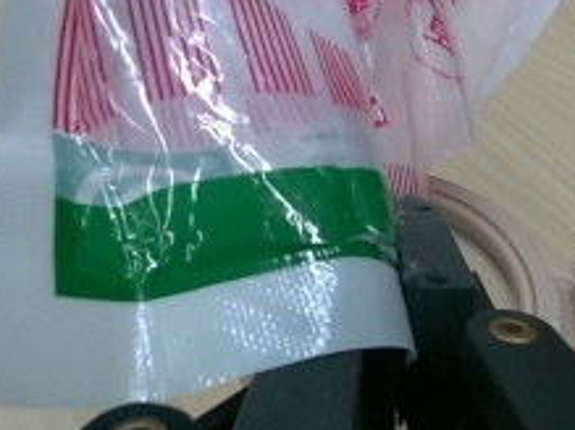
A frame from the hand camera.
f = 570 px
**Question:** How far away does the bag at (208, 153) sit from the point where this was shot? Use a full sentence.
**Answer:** The distance from the camera to the bag at (208, 153) comes out to 8.5 cm.

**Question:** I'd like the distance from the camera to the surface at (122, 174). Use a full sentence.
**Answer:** In this image, the depth of the surface at (122, 174) is roughly 8.4 cm.

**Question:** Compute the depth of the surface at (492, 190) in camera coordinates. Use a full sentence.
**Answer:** The photo places the surface at (492, 190) at a depth of 27.9 cm.

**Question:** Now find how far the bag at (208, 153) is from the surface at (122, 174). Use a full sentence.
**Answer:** The bag at (208, 153) lies at a distance from the surface at (122, 174) of about 1.3 cm.

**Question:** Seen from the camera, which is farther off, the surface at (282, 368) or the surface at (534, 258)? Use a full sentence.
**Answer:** Comparing how far the surface at (282, 368) and the surface at (534, 258) are from the camera, the farther is the surface at (534, 258).

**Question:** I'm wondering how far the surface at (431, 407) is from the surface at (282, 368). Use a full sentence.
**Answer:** The distance separating the surface at (282, 368) and the surface at (431, 407) is roughly 2.5 cm.

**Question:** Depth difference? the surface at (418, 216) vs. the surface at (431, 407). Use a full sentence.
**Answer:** From the camera, the surface at (418, 216) is more distant than the surface at (431, 407) by 2.7 cm.

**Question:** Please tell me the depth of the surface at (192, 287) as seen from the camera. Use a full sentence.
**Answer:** The range from the camera to the surface at (192, 287) is 8.1 cm.

